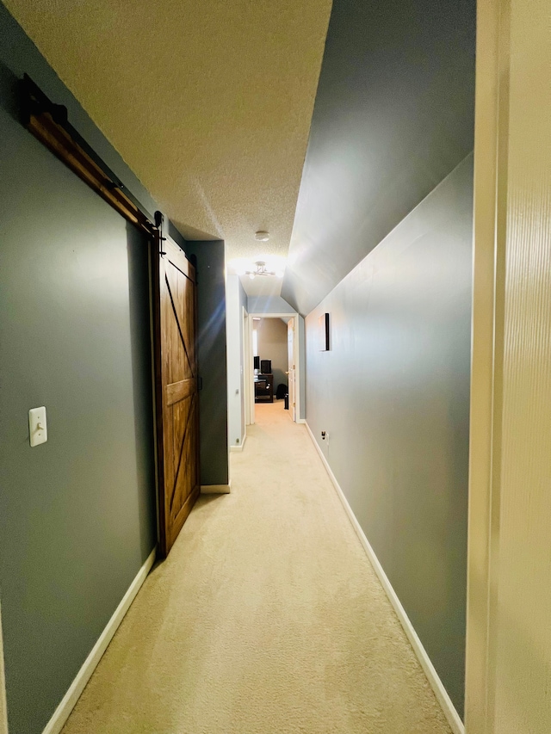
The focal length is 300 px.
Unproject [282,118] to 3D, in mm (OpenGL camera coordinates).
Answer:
(32, 1093, -1329)

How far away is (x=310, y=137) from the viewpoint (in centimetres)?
145

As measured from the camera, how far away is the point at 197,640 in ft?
4.65

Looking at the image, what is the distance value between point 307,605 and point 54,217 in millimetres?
2128

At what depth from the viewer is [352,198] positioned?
1.65 metres

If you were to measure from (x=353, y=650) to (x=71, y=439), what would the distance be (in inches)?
60.0

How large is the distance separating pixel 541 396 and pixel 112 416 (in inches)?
63.4

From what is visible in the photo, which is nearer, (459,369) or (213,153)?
(459,369)

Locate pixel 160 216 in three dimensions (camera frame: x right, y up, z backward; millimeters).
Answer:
(-761, 998, -2004)

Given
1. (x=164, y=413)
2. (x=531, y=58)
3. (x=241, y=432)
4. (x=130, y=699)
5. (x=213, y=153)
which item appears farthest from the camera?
(x=241, y=432)

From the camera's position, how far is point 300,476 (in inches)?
133

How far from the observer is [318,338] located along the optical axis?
404 centimetres

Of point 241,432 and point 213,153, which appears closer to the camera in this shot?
point 213,153

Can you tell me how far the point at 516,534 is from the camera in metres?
0.45

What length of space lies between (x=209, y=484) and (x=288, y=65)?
2.98 meters

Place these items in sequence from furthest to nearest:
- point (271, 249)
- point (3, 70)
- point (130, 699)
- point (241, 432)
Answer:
1. point (241, 432)
2. point (271, 249)
3. point (130, 699)
4. point (3, 70)

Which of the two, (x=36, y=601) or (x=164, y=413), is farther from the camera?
(x=164, y=413)

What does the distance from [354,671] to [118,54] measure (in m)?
2.53

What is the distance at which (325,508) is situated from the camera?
2662mm

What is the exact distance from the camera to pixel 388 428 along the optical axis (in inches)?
66.2

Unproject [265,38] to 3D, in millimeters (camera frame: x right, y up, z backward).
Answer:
(-32, 1077, -990)

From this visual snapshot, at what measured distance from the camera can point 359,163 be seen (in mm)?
1395

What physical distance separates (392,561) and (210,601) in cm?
101
